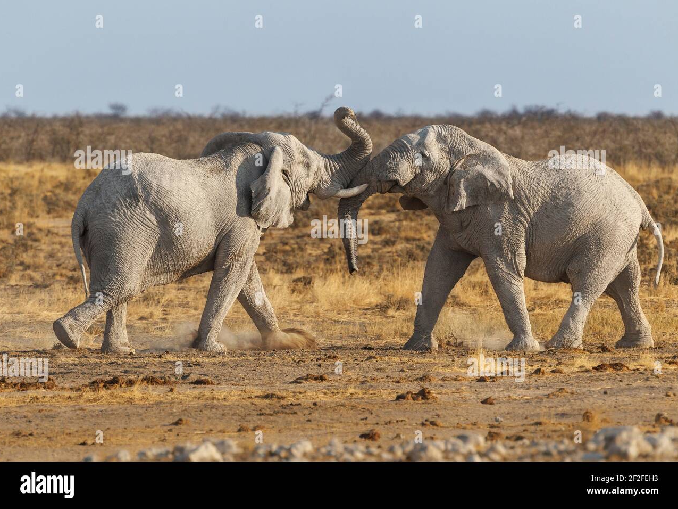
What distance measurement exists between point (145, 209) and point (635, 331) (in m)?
6.91

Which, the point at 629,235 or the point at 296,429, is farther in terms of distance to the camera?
the point at 629,235

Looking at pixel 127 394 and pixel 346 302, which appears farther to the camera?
pixel 346 302

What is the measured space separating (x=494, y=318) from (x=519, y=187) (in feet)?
23.0

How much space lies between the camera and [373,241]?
50500 mm

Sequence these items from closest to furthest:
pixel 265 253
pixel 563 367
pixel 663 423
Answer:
pixel 663 423
pixel 563 367
pixel 265 253

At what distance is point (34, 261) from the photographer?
148ft

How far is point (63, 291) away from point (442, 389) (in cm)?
1668

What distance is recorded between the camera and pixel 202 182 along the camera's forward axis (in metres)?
26.7

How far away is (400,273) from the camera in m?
41.7

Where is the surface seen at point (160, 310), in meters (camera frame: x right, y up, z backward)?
(-2.69, -0.85, -35.59)

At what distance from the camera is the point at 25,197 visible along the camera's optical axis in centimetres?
5891

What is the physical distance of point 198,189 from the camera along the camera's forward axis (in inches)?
1043

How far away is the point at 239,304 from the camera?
38.2 metres

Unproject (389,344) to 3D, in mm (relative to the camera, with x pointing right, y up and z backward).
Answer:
(662, -1173, -30828)

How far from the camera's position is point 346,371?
2525 centimetres

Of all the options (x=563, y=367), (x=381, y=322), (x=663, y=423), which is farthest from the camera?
(x=381, y=322)

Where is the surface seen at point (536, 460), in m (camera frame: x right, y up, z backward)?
(1.34, -1.39, -15.94)

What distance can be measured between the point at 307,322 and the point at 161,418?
47.0 ft

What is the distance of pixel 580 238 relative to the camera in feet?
90.2

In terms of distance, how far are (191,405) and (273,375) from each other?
133 inches

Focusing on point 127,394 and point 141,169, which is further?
point 141,169

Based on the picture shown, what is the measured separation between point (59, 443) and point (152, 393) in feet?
13.1
